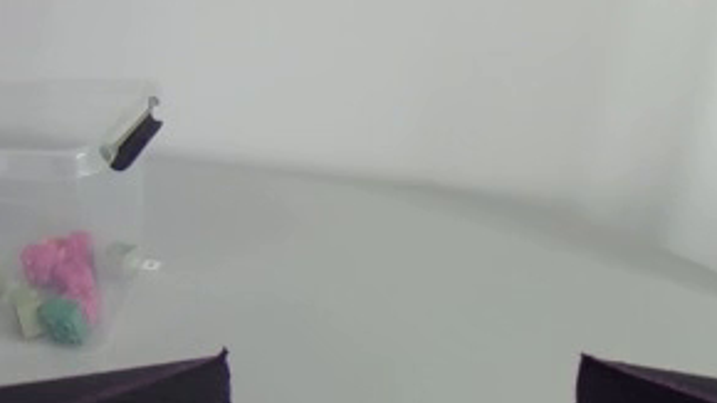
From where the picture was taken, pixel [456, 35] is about 683 millimetres away.
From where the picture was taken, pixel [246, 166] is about 775 millimetres away.
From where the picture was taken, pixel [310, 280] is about 541 millimetres away.
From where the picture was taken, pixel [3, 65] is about 759 millimetres away.
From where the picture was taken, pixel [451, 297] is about 531 millimetres away.
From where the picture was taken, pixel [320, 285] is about 532 millimetres away.
